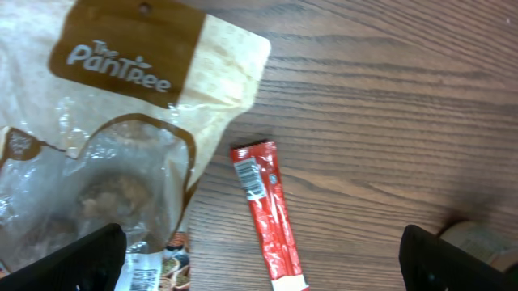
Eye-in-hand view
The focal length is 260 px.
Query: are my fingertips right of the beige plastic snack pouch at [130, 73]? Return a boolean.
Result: True
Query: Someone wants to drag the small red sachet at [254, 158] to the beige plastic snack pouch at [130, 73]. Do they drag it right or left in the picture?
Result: Left.
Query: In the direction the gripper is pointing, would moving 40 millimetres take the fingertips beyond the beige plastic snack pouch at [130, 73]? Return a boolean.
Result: False
